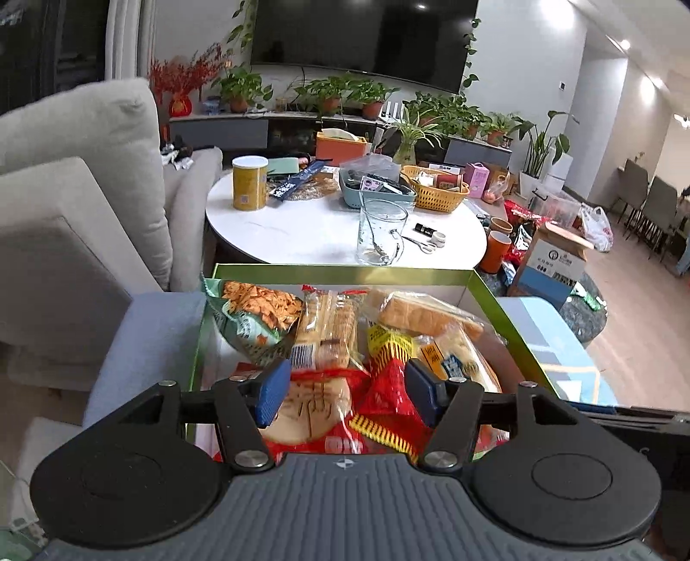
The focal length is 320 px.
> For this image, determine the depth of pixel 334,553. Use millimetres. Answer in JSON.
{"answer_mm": 37}
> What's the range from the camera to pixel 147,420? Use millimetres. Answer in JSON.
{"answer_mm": 77}
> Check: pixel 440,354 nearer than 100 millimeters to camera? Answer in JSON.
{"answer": false}
